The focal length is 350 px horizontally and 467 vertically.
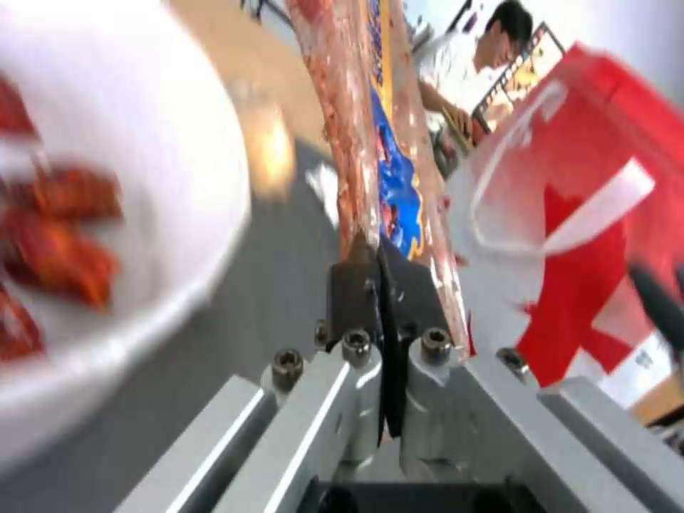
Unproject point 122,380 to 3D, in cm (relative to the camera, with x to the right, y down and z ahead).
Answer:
(-11.4, 4.9, 18.0)

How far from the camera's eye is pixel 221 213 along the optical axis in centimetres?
15.5

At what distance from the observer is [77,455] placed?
0.152 metres

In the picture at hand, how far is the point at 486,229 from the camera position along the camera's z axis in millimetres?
406

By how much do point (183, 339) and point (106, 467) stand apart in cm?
6.7

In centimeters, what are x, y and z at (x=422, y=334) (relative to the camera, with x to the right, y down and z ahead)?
(2.4, 1.7, 10.2)

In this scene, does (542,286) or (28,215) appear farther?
(542,286)

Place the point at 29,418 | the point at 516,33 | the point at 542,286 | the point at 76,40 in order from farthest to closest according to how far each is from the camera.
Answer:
the point at 516,33
the point at 542,286
the point at 76,40
the point at 29,418

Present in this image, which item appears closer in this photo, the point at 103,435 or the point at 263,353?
the point at 103,435

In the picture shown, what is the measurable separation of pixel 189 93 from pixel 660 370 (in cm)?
43.7

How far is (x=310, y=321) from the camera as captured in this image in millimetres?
299

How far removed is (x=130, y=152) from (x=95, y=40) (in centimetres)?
5.1

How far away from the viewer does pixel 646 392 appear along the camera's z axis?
0.333m

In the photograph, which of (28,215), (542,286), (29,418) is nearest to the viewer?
(29,418)

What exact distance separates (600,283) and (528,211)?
8.2cm

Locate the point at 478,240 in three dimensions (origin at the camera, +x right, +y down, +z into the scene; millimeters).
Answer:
(164, -14, 415)

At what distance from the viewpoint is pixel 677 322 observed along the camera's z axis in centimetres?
23.5

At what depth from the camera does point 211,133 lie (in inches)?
7.51

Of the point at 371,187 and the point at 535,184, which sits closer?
the point at 371,187

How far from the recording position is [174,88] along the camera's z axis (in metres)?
0.202

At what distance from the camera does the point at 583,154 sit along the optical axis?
1.044ft

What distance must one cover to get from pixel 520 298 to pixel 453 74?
198.8cm

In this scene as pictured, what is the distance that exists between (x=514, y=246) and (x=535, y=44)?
137.3cm
